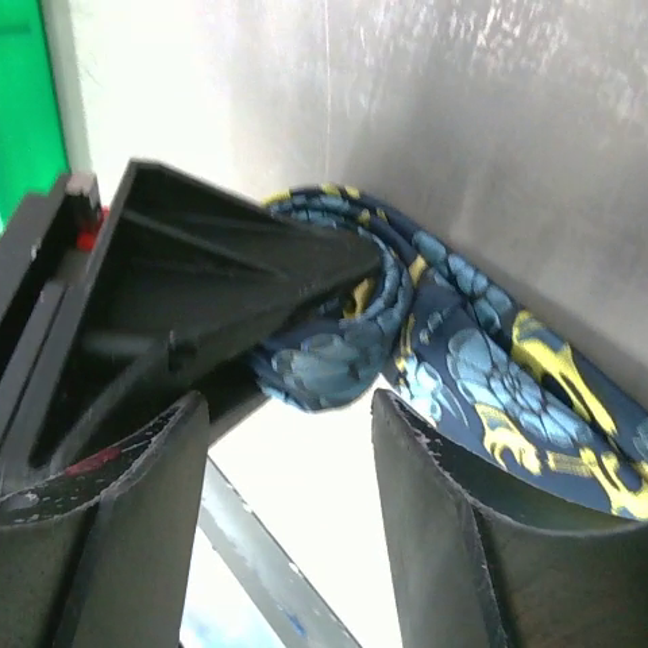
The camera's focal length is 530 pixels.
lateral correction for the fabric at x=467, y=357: right: 0.054 meters
